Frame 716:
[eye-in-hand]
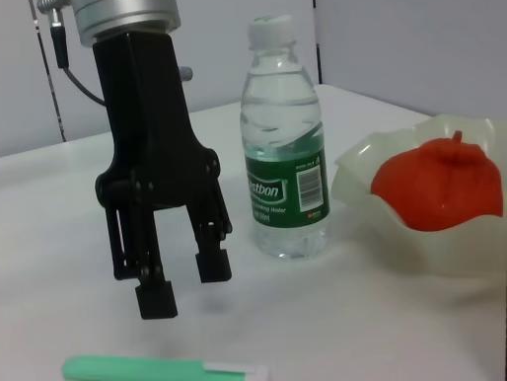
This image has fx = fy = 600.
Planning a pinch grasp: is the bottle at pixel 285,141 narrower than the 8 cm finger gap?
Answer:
yes
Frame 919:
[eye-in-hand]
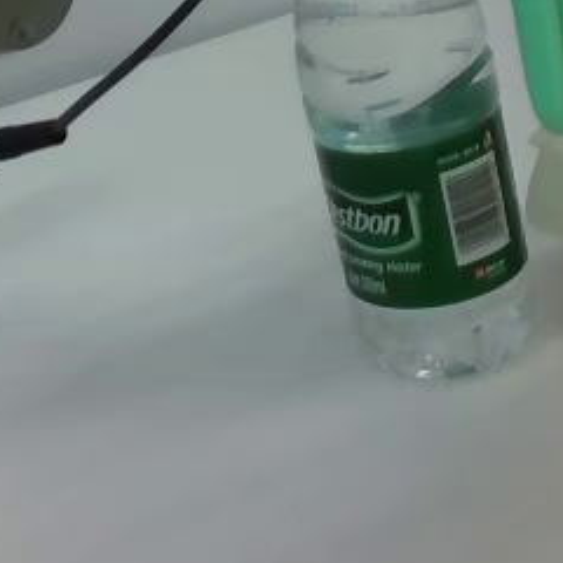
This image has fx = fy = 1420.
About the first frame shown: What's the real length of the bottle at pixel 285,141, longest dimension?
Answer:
about 18.0 cm
